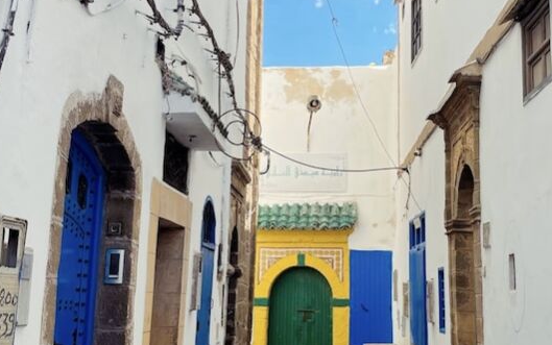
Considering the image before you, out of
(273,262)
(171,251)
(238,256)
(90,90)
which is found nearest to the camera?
(90,90)

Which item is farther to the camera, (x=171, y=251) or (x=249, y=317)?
(x=249, y=317)

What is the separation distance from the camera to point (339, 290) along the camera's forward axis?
45.8 ft

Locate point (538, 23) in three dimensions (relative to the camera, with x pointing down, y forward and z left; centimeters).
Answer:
(-101, 485, -178)

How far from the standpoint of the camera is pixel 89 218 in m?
4.29

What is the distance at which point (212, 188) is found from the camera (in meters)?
7.21

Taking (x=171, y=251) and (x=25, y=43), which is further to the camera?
(x=171, y=251)

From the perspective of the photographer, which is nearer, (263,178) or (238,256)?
(238,256)

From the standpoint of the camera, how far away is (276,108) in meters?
15.1

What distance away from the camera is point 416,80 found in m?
10.2

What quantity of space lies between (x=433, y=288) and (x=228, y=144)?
2.89 m

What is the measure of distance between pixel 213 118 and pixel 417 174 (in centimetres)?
509

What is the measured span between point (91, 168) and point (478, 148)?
356 cm

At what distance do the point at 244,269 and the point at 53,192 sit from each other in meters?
6.75

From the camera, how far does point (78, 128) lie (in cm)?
398

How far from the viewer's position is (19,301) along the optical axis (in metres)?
2.82

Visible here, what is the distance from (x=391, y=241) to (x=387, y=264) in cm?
45

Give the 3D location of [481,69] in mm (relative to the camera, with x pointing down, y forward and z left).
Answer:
(-912, 6328, -1814)

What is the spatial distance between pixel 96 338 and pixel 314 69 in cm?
1151

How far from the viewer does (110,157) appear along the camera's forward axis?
431 cm

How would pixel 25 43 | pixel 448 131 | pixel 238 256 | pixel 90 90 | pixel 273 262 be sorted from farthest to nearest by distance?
pixel 273 262, pixel 238 256, pixel 448 131, pixel 90 90, pixel 25 43

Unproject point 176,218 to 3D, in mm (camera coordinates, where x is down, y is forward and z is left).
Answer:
(355, 5534, 767)

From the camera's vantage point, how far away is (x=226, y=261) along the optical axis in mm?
8158
